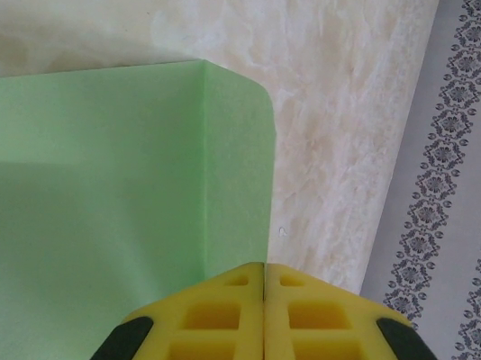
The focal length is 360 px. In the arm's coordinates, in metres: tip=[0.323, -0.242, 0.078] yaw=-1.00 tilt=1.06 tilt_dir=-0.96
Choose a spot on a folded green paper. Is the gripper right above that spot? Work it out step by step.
Folded green paper: at (97, 194)
Spot straight below the gripper: (111, 215)
Offset right in the picture ~ -0.004 m
Offset up in the picture ~ 0.010 m
Picture right, in the arm's axes = (cos(yaw), sin(yaw)) = (cos(-1.00), sin(-1.00)) = (0.540, -0.841)
Picture up, in the arm's axes = (-sin(yaw), cos(yaw)) = (0.841, 0.540)
Move = offset right * picture right + offset up * picture up = -0.004 * (0.540, -0.841) + 0.010 * (0.841, 0.540) = (0.006, 0.009) m
Target = tip + move = (0.323, -0.242) + (0.006, 0.009) = (0.329, -0.233) m
Length of the move = sqrt(0.006**2 + 0.009**2) = 0.011 m
Lined up (within 0.02 m)? 0.011 < 0.02, so yes
